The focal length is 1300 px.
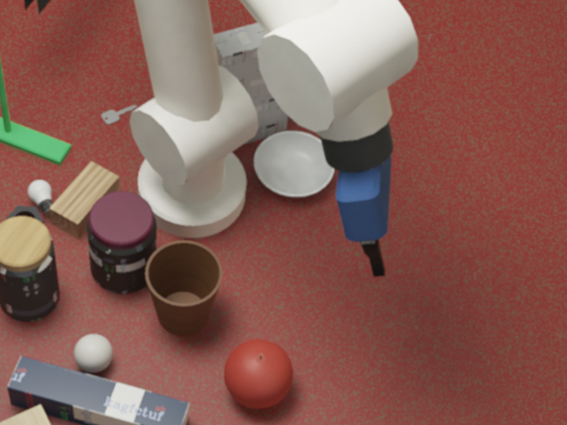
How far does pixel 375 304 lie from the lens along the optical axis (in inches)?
60.96

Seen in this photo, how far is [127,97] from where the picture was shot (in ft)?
5.56

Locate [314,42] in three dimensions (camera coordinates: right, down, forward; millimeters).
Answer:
(27, -149, 1132)

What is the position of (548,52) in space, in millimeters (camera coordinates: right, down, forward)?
(369, -223, 1797)

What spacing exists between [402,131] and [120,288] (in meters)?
0.44

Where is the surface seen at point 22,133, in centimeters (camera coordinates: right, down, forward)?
(-32.7, -9.9, 163.4)

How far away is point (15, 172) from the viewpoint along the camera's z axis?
1.61 meters

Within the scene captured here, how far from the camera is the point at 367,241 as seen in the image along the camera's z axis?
48.91 inches

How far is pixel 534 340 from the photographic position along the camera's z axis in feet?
5.04

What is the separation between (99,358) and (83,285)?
0.400 ft

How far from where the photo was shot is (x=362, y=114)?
3.895 feet

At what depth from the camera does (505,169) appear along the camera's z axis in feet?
5.50

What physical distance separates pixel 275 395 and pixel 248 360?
0.05m

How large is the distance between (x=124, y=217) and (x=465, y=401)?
44.2 cm

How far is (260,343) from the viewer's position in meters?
1.43

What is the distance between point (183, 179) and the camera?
146.8 cm

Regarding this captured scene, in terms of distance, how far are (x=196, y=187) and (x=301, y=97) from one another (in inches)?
15.43
